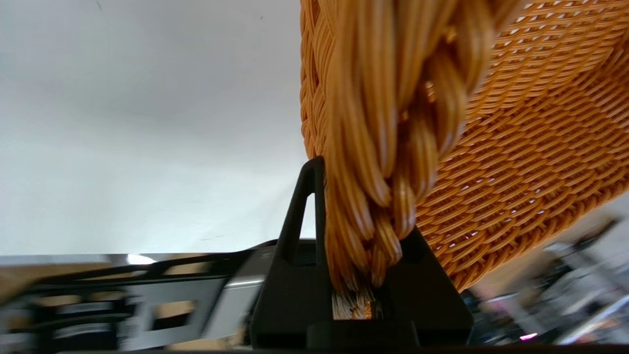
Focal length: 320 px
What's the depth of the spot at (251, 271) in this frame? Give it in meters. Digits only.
0.454
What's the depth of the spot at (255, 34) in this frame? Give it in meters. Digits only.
0.244
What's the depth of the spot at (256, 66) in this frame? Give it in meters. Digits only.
0.258
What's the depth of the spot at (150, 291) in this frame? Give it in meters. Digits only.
0.383
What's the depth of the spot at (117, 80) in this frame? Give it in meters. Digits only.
0.223
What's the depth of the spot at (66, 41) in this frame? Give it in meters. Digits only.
0.199
